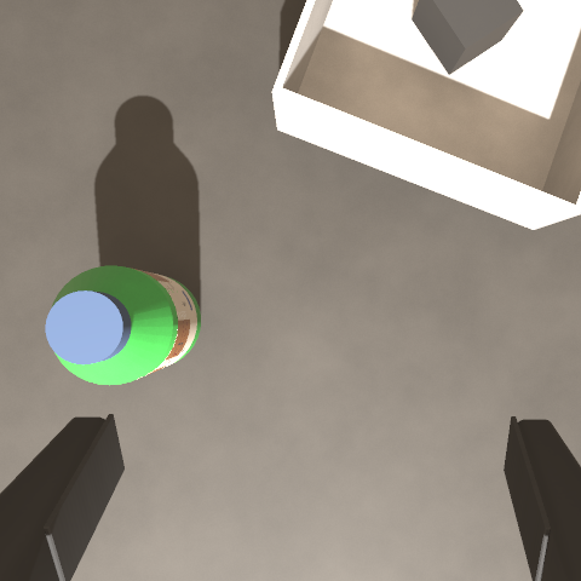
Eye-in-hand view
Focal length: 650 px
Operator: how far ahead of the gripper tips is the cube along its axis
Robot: 11.5 inches
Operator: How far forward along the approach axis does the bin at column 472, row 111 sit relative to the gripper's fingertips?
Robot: 12.3 inches
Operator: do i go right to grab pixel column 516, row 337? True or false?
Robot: true
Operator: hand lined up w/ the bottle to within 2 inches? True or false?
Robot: false
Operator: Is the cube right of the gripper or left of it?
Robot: right
